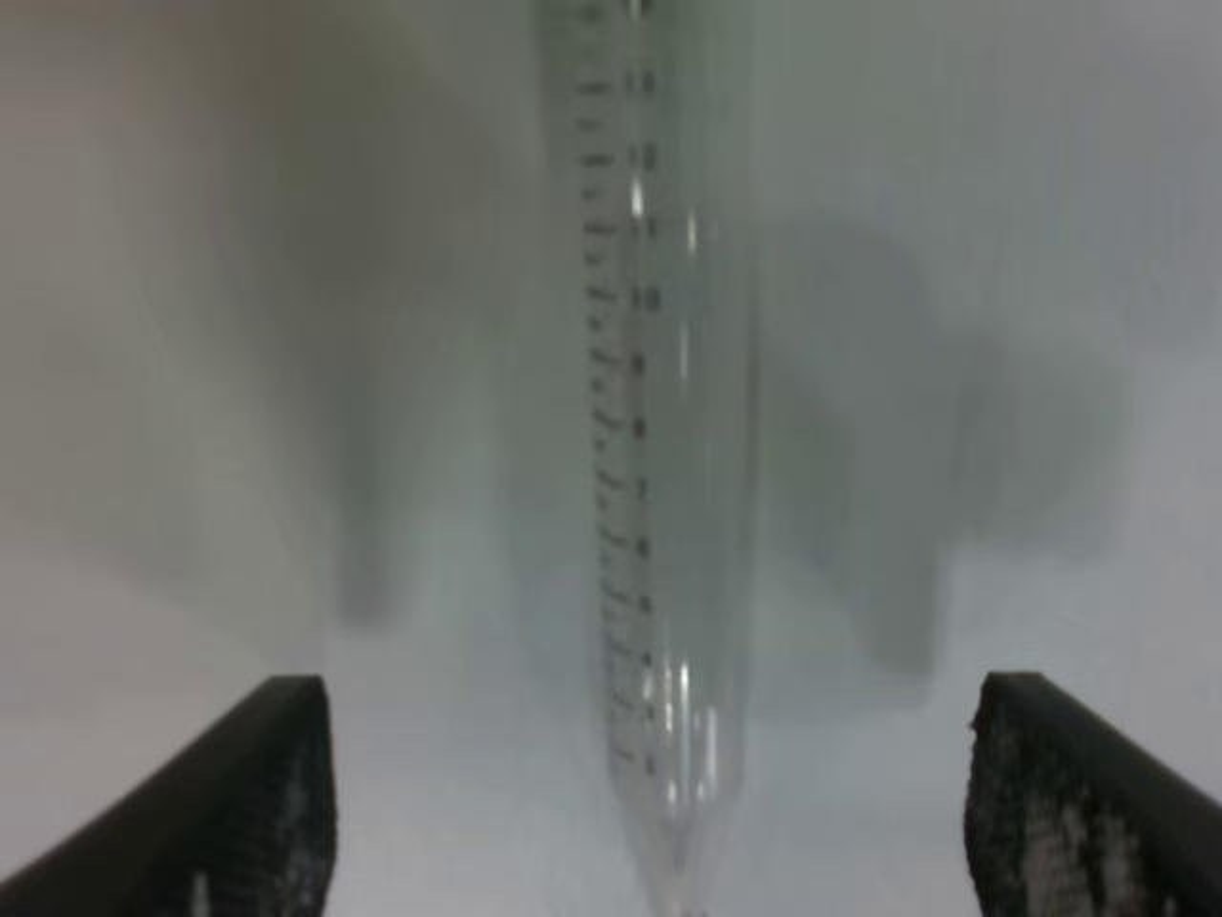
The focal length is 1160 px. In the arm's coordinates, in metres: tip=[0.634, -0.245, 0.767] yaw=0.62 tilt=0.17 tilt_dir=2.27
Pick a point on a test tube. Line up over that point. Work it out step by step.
Test tube: pixel (661, 480)
Where the gripper would land: (631, 664)
Offset right in the image ≈ 0.003 m
Offset up in the image ≈ 0.023 m
Image right, in the arm's axes = (cos(yaw), sin(yaw)) = (cos(0.62), sin(0.62)) = (0.814, 0.581)
Image up, in the arm's axes = (-sin(yaw), cos(yaw)) = (-0.581, 0.814)
Move = offset right * image right + offset up * image up = 0.003 * (0.814, 0.581) + 0.023 * (-0.581, 0.814) = (-0.011, 0.020) m
New position = tip + move = (0.634, -0.245) + (-0.011, 0.020) = (0.623, -0.225) m
Length of the move = sqrt((-0.011)^2 + 0.020^2) = 0.023 m
Lined up to begin with (within 0.02 m)? 0.023 >= 0.02, so no
